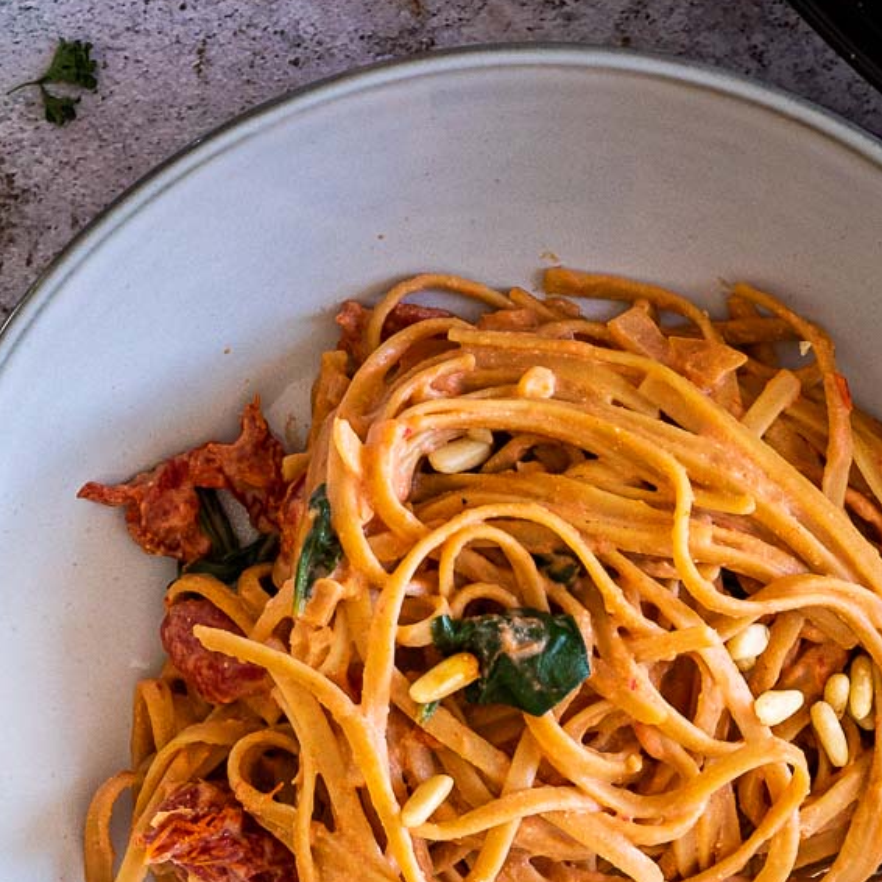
1. the sun-dried tomato piece @ (184, 486) how wide
A: 0.033m B: 0.106m C: 0.059m D: 0.018m
D
2. Distance from the sun-dried tomato piece @ (184, 486) to the white ceramic bowl @ (257, 321)?
A: 0.031m B: 0.010m C: 0.056m D: 0.017m
A
3. Give me the range from the camera to the sun-dried tomato piece @ (184, 486).
A: 0.935m B: 0.445m C: 1.966m
B
